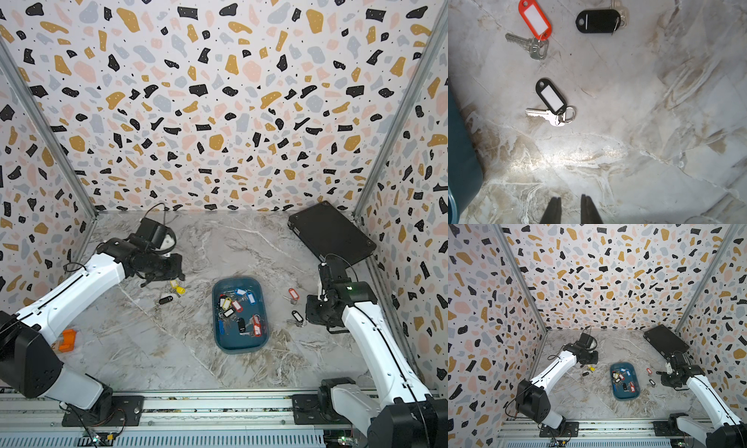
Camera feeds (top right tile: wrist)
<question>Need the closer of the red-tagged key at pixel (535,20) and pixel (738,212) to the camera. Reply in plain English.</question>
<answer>Comparing the red-tagged key at pixel (535,20) and pixel (738,212), the smaller distance from the camera belongs to the red-tagged key at pixel (535,20).</answer>
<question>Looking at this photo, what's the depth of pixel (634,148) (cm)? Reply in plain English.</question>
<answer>Looking through the camera, pixel (634,148) is about 21.2 cm away.</answer>
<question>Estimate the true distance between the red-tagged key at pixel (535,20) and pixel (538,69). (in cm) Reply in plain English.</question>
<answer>The straight-line distance between the red-tagged key at pixel (535,20) and pixel (538,69) is 5.1 cm.</answer>
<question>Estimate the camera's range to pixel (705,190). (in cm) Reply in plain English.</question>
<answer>From the lens, pixel (705,190) is about 22.9 cm away.</answer>
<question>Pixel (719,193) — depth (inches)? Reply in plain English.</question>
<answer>The z-distance from the camera to pixel (719,193) is 9.1 in.</answer>
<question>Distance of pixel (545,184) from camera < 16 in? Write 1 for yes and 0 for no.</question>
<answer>1</answer>
